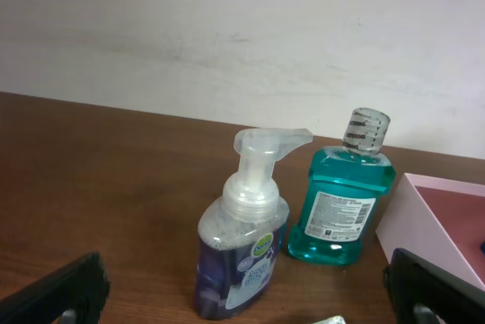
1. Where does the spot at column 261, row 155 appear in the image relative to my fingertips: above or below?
Above.
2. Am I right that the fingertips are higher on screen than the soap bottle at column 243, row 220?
No.
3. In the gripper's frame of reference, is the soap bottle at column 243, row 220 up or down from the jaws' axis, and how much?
Down 0.05 m.
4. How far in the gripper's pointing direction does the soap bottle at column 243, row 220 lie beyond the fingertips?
Approx. 0.10 m.
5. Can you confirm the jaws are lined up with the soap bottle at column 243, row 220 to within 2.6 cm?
No.
